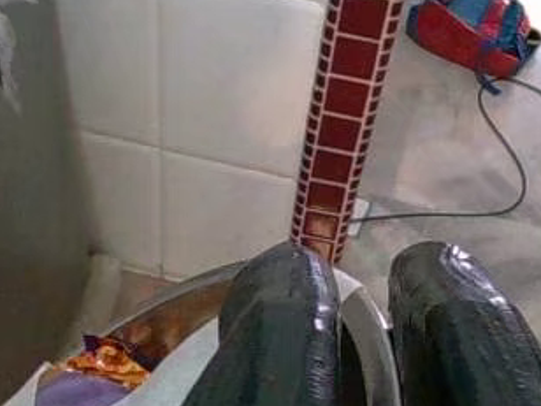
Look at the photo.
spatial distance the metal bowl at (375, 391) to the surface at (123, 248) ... 93.3 centimetres
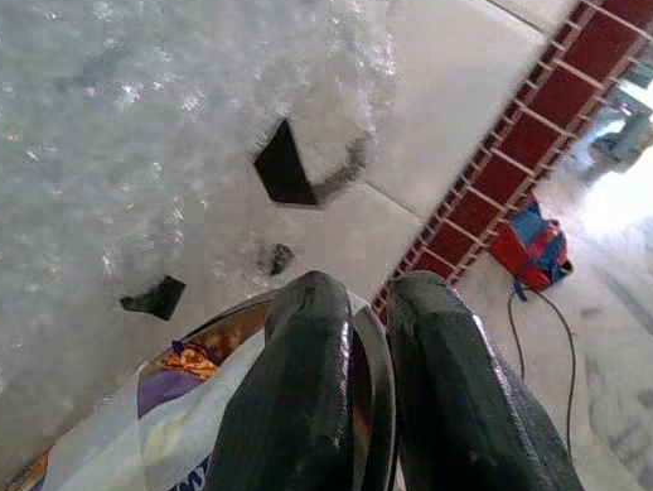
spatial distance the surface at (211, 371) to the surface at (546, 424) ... 12.2 centimetres
